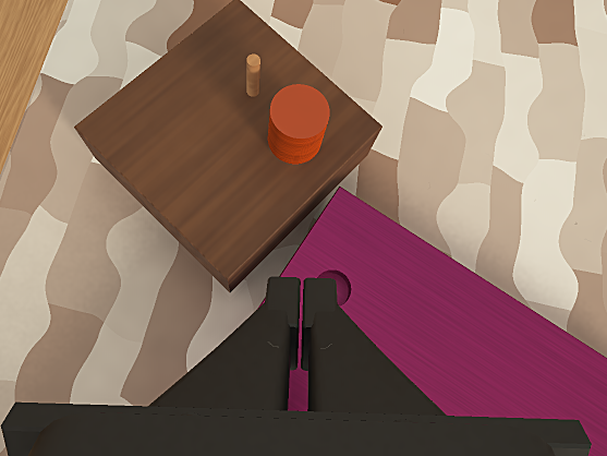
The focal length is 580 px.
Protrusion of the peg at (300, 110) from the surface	2.6 cm
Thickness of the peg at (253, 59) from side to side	0.5 cm
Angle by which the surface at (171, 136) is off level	0°
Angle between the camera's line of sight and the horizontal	75°
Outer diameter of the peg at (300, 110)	2.2 cm
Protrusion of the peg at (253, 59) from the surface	2.5 cm
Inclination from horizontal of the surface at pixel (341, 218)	0°
